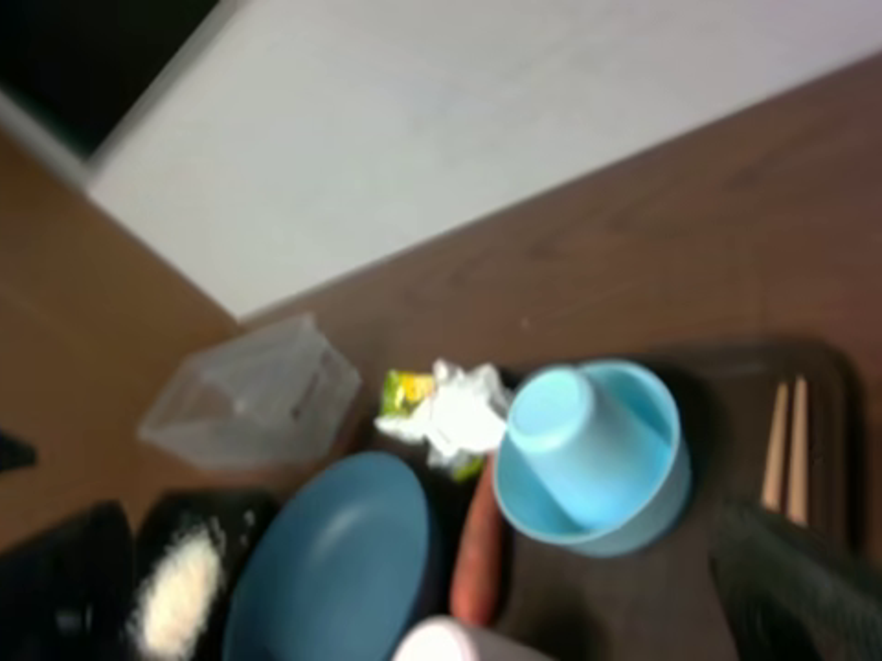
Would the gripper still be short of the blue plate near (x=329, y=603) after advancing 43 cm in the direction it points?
No

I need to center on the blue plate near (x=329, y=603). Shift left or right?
left

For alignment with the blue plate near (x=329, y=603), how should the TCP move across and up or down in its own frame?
Left: 6.3 cm, down: 32.0 cm

